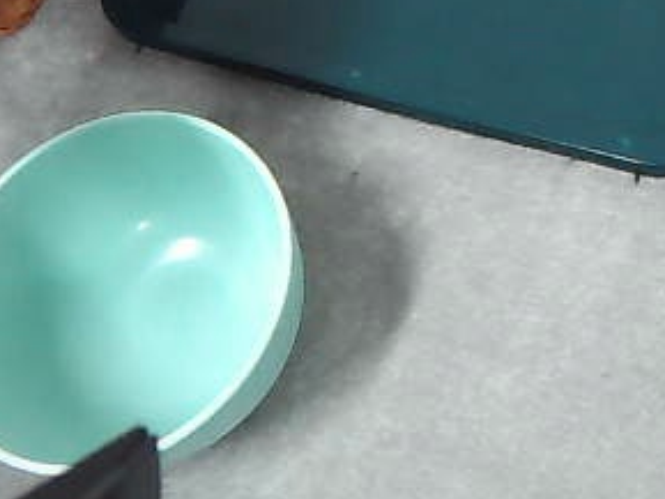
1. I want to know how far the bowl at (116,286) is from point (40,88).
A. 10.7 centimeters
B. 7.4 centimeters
A
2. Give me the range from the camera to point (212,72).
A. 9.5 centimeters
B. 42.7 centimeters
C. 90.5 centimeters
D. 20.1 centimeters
B
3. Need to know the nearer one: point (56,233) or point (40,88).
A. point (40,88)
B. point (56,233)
B
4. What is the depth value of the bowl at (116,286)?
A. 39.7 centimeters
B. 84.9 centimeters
A
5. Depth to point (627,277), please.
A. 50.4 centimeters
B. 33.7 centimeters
B
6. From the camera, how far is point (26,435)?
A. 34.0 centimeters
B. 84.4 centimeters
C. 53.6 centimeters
A
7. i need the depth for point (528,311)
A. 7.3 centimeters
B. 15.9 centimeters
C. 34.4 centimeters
C
